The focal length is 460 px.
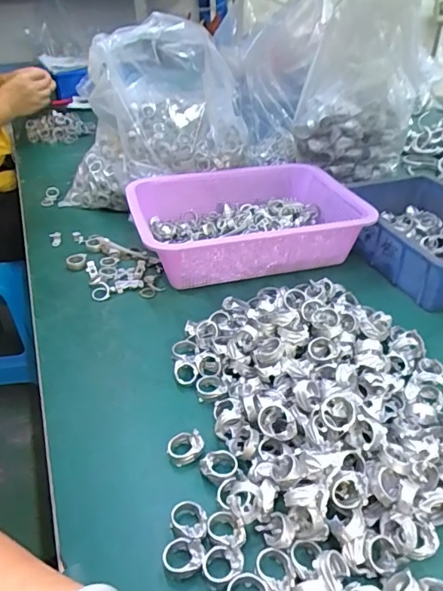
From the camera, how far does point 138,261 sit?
638 mm

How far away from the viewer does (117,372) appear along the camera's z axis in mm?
467

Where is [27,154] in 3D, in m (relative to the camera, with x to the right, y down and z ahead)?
(-0.437, -0.317, 1.043)

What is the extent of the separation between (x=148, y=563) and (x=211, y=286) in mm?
338

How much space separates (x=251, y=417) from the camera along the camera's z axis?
1.267 feet

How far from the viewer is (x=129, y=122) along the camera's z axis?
76.7 centimetres

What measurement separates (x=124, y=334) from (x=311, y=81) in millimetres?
532

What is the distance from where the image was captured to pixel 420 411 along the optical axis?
393 mm

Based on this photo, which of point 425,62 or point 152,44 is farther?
point 425,62

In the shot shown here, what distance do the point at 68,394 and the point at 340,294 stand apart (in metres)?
0.324

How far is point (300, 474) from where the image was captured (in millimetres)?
328

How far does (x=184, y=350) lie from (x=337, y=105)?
482 millimetres

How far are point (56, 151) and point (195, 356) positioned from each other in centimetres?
79.6

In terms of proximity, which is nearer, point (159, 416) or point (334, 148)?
point (159, 416)

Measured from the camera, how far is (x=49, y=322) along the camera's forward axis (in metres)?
0.532

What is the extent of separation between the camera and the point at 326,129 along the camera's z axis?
2.423 ft

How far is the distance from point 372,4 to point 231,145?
0.303m

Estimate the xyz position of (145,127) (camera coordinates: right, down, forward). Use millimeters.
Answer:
(-127, -277, 766)

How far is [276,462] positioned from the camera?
352 millimetres

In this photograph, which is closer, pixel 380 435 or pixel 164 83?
pixel 380 435

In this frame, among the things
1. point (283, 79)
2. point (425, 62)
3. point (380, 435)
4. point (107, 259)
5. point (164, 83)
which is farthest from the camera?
point (425, 62)

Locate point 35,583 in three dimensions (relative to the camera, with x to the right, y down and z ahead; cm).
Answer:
(-9.5, 14.8, 23.7)

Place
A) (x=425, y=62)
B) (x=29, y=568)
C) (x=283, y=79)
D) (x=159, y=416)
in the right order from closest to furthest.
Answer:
(x=29, y=568)
(x=159, y=416)
(x=283, y=79)
(x=425, y=62)
